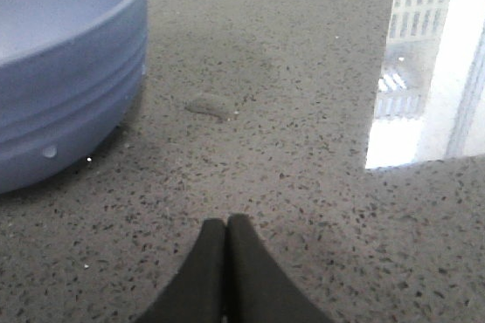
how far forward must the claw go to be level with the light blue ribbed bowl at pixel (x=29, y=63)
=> Approx. 1 in.
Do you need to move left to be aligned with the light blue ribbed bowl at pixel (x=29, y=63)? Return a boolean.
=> True
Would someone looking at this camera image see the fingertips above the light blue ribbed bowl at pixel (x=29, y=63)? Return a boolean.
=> False.
